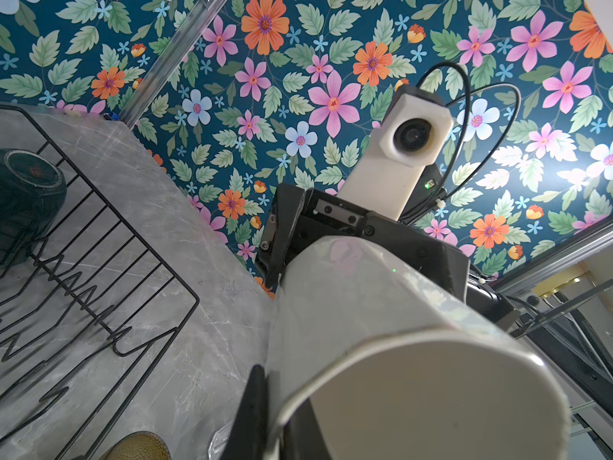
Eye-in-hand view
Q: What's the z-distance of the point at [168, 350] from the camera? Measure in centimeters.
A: 40.7cm
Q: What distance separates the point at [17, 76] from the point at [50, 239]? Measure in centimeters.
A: 30.9cm
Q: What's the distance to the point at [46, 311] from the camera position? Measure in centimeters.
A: 28.9cm
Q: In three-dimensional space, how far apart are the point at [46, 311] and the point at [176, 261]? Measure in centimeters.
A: 25.7cm
